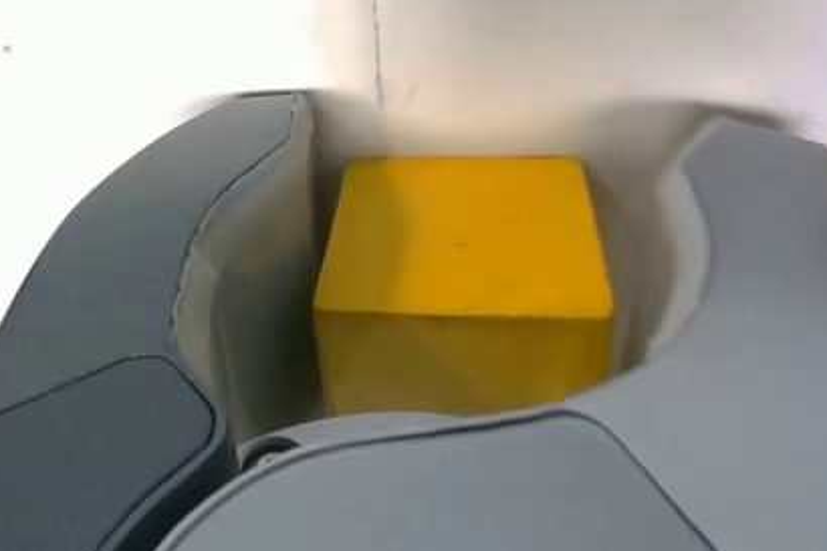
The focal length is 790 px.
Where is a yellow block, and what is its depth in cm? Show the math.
Location: (464, 291)
Edge pixels: (319, 285), (608, 285)
Size in pixels = 608 - 319 = 289 px
Physical size ≈ 4.0 cm
Depth = focal length × physical size / size in pixels = 790 × 4.0 / 289 = 10.9 cm
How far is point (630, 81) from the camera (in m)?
0.12
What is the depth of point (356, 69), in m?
0.13
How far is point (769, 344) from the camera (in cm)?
6.7
